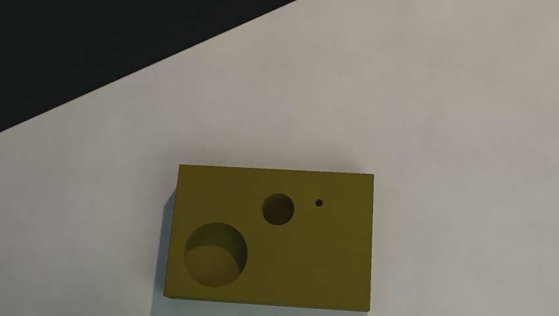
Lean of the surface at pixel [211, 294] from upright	89 deg
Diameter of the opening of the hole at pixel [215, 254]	43mm
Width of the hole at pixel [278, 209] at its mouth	22mm
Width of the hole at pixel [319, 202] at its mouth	5mm
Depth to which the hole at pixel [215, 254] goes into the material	11mm
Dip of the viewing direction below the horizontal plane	72 deg
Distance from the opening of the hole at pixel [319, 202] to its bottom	5mm
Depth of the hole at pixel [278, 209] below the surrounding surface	15mm
